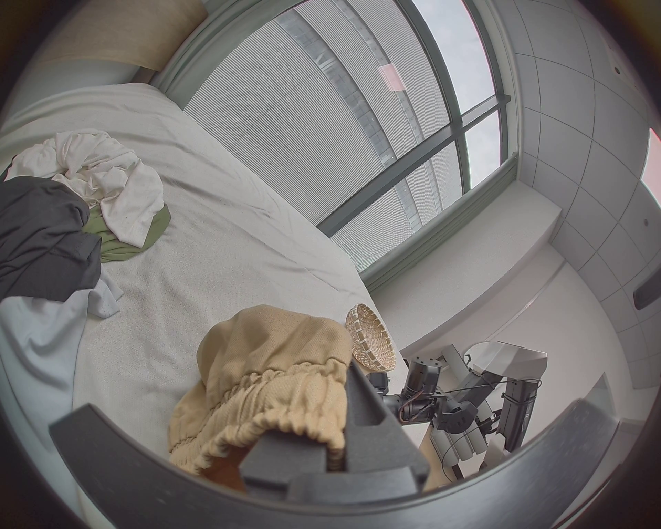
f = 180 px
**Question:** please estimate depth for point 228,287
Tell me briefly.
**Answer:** Point 228,287 lies at roughly 32.8 centimeters from the camera.

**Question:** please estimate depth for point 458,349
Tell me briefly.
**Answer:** Point 458,349 lies at roughly 196.7 centimeters from the camera.

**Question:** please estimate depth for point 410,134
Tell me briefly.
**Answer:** Point 410,134 lies at roughly 120.1 centimeters from the camera.

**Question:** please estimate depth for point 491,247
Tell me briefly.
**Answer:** Point 491,247 lies at roughly 160.5 centimeters from the camera.

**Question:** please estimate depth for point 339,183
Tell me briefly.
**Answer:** Point 339,183 lies at roughly 135.1 centimeters from the camera.

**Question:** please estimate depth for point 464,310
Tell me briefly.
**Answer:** Point 464,310 lies at roughly 169.8 centimeters from the camera.

